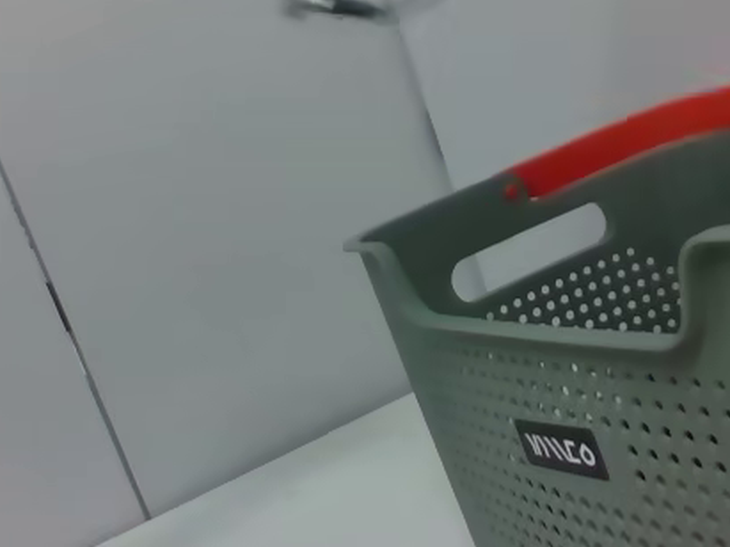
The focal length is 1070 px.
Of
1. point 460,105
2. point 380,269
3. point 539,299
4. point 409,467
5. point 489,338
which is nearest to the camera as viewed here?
point 489,338

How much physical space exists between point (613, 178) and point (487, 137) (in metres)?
0.26

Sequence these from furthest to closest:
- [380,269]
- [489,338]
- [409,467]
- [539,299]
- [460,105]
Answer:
1. [460,105]
2. [409,467]
3. [539,299]
4. [380,269]
5. [489,338]

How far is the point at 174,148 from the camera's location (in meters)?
0.89

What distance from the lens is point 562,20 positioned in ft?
2.63

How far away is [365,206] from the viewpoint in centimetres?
95.4

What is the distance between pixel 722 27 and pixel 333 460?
42.4 cm

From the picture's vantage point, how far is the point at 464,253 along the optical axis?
629 mm

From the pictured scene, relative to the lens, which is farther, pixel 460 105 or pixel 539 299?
pixel 460 105

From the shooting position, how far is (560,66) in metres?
0.82

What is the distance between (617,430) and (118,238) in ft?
1.84

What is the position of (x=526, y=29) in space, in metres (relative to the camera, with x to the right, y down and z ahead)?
(0.122, -0.186, 0.834)

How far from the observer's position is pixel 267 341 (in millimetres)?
927

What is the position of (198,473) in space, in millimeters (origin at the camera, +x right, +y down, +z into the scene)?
(-142, 171, 909)

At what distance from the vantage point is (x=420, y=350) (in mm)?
539

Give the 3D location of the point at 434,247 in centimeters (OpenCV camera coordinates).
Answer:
(3.9, -1.5, 61.8)

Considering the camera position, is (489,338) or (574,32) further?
(574,32)

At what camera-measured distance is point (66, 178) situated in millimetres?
859

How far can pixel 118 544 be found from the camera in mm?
852

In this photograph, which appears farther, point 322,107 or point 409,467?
point 322,107

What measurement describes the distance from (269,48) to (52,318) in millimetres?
290

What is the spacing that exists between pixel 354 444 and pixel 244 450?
106mm

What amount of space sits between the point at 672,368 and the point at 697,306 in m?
0.03
